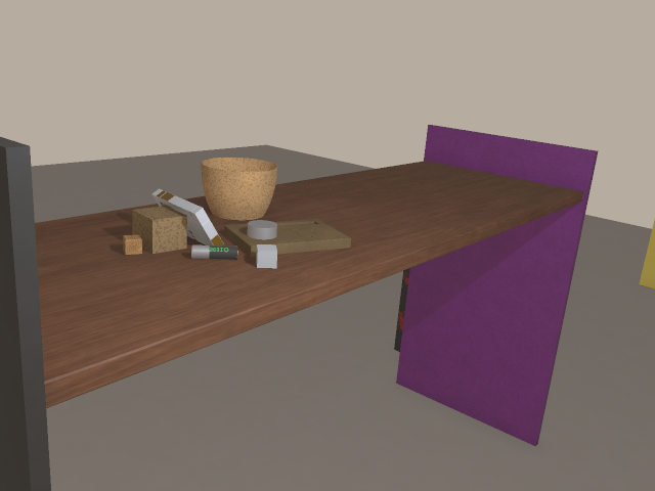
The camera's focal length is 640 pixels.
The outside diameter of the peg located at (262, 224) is 5.0 centimetres.
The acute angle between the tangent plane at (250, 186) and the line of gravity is 6 deg.
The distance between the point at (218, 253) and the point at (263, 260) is 7.3 centimetres.
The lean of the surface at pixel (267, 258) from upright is 0 deg.
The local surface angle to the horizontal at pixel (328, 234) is 1 deg.
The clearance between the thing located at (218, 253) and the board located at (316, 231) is 2.1 centimetres.
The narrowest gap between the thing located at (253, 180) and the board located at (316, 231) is 6.8 centimetres.
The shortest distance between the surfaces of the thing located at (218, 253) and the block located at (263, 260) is 2.9 centimetres.
